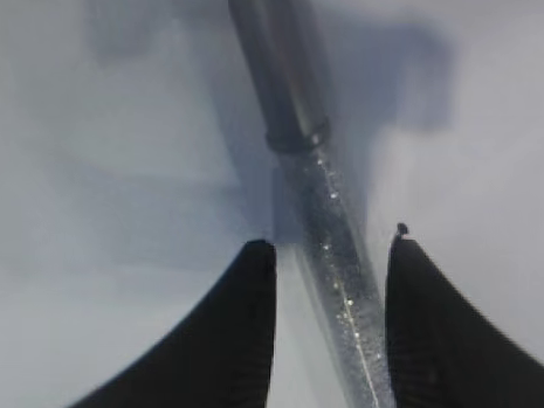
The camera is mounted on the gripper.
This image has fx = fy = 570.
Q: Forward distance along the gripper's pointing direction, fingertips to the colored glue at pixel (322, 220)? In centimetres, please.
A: 1.1 cm
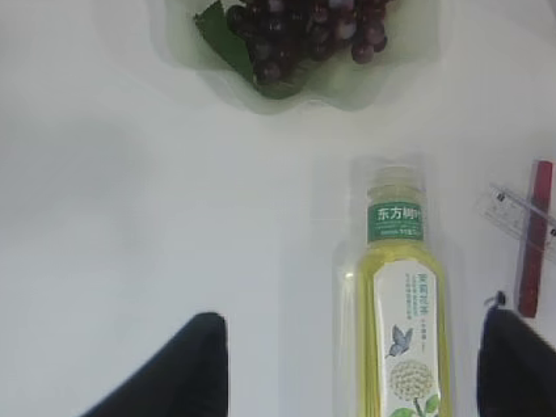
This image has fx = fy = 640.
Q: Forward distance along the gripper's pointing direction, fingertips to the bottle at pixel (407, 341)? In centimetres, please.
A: 26.0 cm
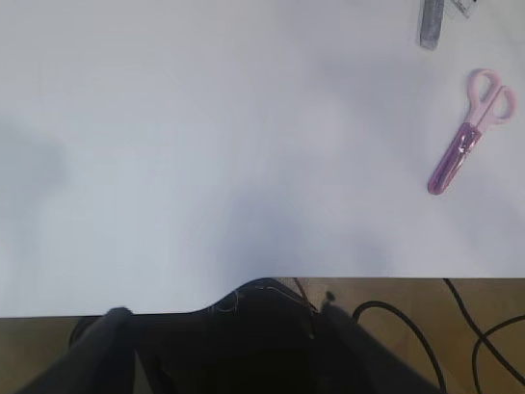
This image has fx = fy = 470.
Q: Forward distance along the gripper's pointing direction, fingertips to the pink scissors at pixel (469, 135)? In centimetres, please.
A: 30.5 cm
